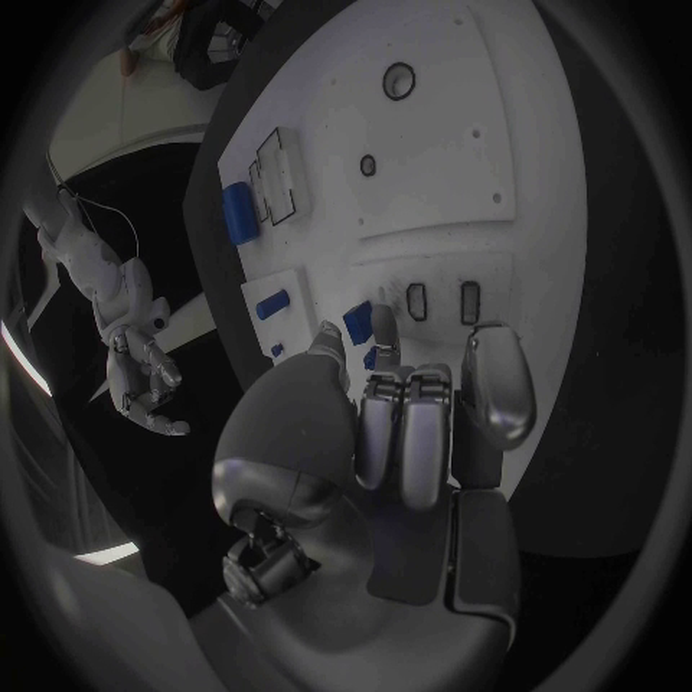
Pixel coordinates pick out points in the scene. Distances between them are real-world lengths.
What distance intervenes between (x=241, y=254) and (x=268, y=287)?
3.43 inches

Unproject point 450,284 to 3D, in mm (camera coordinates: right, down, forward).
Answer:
(64, -31, 113)

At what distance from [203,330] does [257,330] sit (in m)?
1.22

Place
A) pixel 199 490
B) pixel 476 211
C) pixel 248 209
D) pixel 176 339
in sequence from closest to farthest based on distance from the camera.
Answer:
1. pixel 476 211
2. pixel 248 209
3. pixel 199 490
4. pixel 176 339

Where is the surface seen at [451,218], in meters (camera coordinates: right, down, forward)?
(0.059, -0.059, 0.096)

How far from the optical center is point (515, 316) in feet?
0.33

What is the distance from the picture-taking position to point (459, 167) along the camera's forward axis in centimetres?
8.1

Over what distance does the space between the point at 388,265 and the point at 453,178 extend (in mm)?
64

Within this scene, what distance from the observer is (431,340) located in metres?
0.14

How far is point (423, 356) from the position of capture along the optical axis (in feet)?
0.51

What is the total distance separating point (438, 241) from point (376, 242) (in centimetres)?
4.6

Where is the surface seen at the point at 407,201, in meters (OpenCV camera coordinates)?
(0.036, -0.072, 0.107)

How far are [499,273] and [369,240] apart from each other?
0.09 meters

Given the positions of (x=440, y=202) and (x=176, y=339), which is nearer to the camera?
(x=440, y=202)

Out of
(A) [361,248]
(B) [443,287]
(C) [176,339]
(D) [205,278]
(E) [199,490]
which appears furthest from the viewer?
(C) [176,339]

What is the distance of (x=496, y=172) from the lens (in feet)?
0.23

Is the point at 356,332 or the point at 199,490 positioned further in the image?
the point at 199,490

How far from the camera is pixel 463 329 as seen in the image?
118 millimetres

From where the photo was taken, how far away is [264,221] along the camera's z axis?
20.0cm

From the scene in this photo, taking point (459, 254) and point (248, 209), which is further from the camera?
point (248, 209)

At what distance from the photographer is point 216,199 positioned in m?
0.25

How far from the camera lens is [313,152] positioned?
13.3 centimetres

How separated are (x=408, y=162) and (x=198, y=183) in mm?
421
